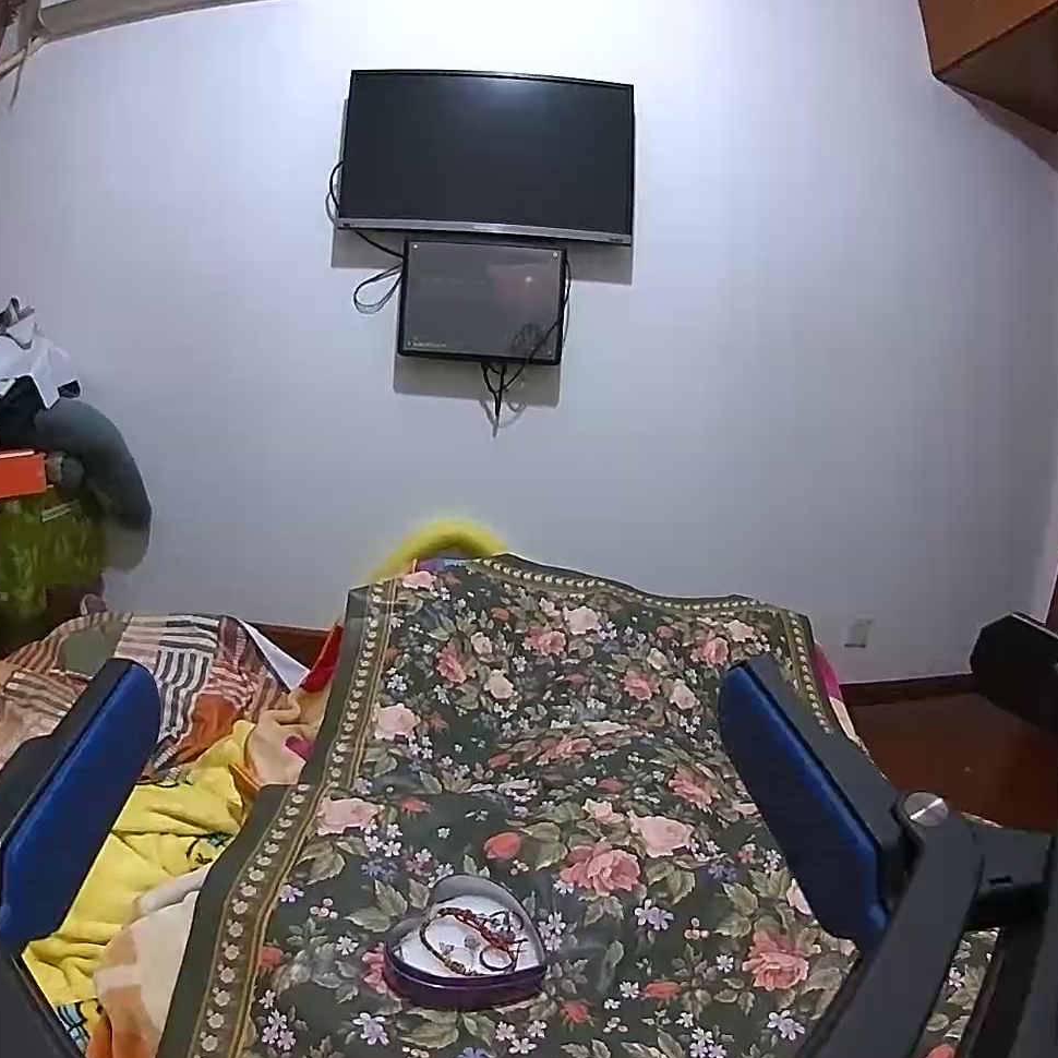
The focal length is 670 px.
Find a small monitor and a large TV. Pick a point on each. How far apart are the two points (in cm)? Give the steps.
Small monitor: pixel (477, 301), depth ~ 153.6 cm
Large TV: pixel (494, 153), depth ~ 148.7 cm
Difference across the image ~ 37.3 cm
Depth difference = 153.6 - 148.7 = 4.9 cm
Total distance = sqrt(difference across the image**2 + depth difference**2) = sqrt(37.3**2 + 4.9**2) = 37.6 cm
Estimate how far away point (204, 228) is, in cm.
161.4
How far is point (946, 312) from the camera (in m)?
1.521
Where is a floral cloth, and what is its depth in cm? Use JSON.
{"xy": [519, 724], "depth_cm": 76.4}
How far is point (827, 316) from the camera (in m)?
1.555
